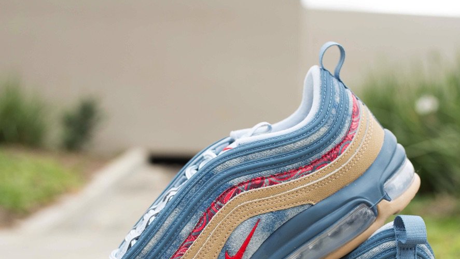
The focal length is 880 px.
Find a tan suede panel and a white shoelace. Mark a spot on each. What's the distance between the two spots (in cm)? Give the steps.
Tan suede panel: pixel (204, 256), depth ≈ 61.6 cm
White shoelace: pixel (174, 190), depth ≈ 64.9 cm
Gap across the image ≈ 5.2 cm
Depth gap = 64.9 − 61.6 = 3.3 cm
Straight-line distance = √(gap across the image² + depth gap²) = √(5.2² + 3.3²) = 6.2 cm
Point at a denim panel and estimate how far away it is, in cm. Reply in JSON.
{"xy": [207, 201], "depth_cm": 61.9}
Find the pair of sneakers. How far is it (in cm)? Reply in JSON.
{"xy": [274, 256], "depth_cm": 62.1}
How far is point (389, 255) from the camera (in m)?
0.619
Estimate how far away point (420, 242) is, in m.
0.610
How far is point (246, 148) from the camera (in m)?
0.620
